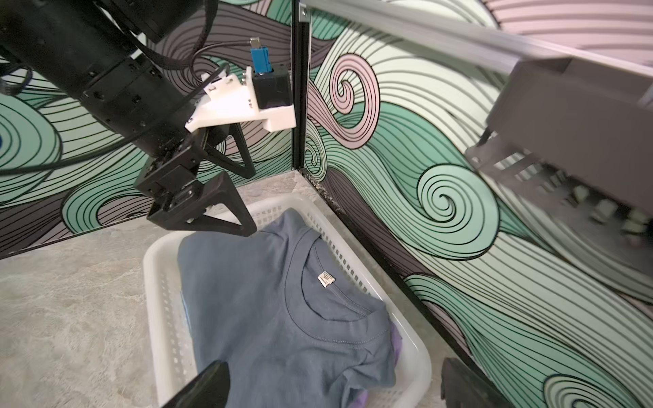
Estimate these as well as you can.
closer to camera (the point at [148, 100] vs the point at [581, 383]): the point at [148, 100]
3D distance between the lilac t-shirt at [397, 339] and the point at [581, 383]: 0.24 metres
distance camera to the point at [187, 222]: 0.20 metres
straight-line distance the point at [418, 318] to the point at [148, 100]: 0.51 metres
